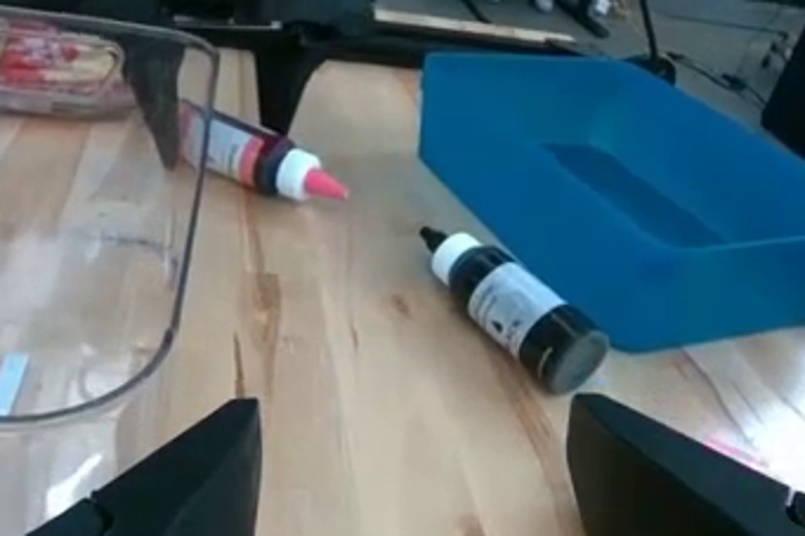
(1) Left/right offset of the white label near (513, 298) with respect to the end effector? (Unit: m) Use signs: + is left.
Solution: -0.060
(2) Along the direction of approach, how far does the white label near (513, 298) lie ahead of the tips? (Unit: m)
Solution: 0.239
